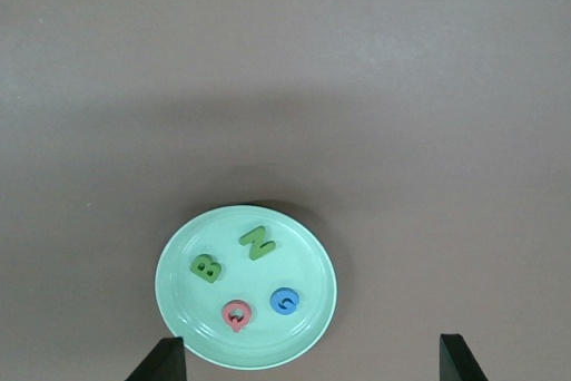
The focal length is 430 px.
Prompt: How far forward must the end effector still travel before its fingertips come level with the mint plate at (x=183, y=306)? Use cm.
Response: 31.4 centimeters.

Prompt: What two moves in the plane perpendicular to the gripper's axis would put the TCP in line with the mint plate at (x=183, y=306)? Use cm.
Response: Left by 16.5 centimeters / down by 11.5 centimeters.

